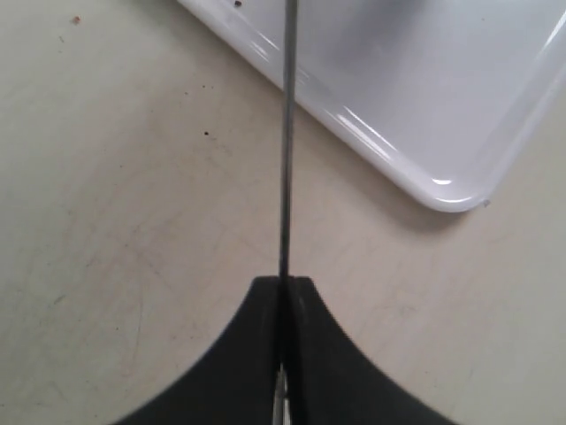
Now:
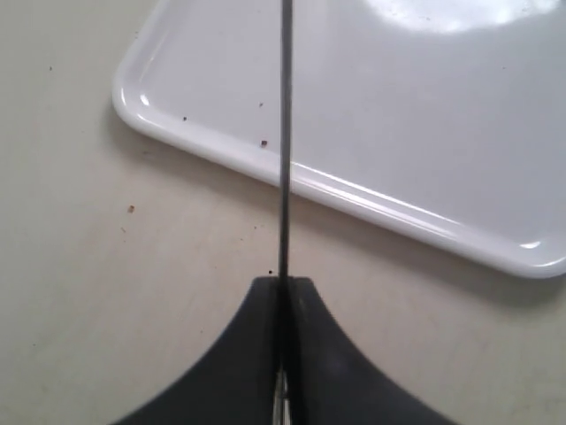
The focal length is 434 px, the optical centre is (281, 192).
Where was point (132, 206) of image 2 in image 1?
[77, 18]
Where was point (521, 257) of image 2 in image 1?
[432, 190]
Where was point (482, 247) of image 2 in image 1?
[404, 171]
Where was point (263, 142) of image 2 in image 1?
[237, 3]
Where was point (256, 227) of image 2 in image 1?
[205, 87]
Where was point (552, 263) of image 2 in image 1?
[456, 201]
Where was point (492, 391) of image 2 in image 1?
[367, 289]
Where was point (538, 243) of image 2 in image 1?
[449, 181]
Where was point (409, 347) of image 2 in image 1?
[313, 236]
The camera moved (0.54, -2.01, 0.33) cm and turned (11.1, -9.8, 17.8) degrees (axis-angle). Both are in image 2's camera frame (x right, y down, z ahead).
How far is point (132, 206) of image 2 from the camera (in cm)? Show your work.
Match in image 1: (77, 18)
Lens distortion: small
Without the rotation = (77, 18) rotated by (-11.1, 9.8, -17.8) degrees = (141, 168)
Shift in y = 168 - 206 = -38 px
Pixels from centre = 168 - 192 = -24 px
Depth = (focal length × move down - pixels from centre × move ahead) / shift = (434 × (-2.01) - (-24) × 0.33) / (-38) = (-872.34 - (-7.92)) / (-38) = -864.42 / (-38) = 22.7 cm
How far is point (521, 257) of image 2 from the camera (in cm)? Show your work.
Match in image 1: (432, 190)
Lens distortion: small
Without the rotation = (432, 190) rotated by (-11.1, 9.8, -17.8) degrees = (527, 214)
Shift in y = 214 - 257 = -43 px
Pixels from centre = 214 - 192 = 22 px
Depth = (focal length × move down - pixels from centre × move ahead) / shift = (434 × (-2.01) - 22 × 0.33) / (-43) = (-872.34 - 7.26) / (-43) = -879.6 / (-43) = 20.5 cm
